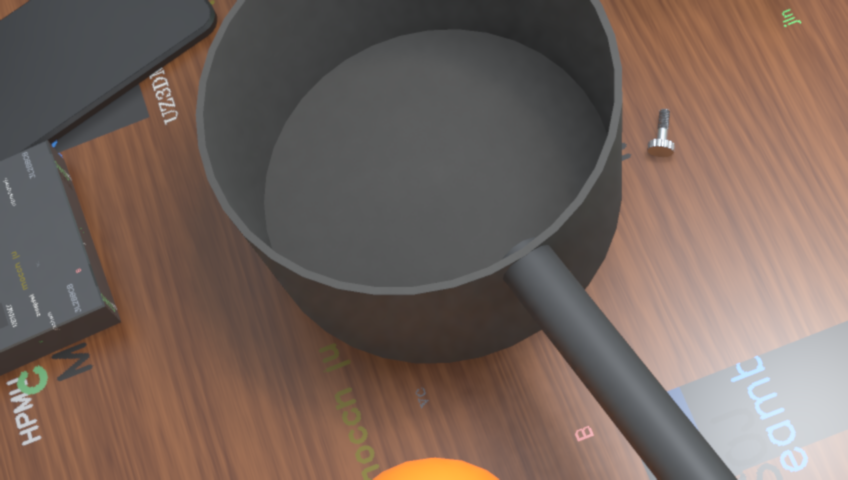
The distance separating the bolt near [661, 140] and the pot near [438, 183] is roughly 100 mm.
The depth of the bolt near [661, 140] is 668 mm.
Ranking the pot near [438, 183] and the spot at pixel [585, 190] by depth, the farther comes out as the pot near [438, 183].
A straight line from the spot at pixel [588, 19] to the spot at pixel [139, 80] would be 229 mm long.
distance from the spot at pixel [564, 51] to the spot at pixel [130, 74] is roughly 207 mm
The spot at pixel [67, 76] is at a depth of 729 mm.
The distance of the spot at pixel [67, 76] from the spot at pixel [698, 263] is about 310 mm.
